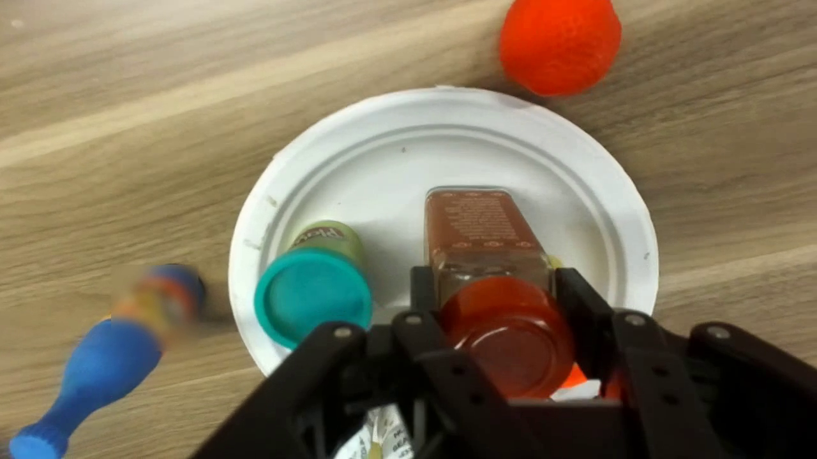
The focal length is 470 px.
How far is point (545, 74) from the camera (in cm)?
17.2
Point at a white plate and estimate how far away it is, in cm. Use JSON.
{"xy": [421, 139], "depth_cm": 21.7}
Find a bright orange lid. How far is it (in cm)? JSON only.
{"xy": [503, 322], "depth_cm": 13.2}
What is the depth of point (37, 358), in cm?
28.6
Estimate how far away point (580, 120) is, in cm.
22.1
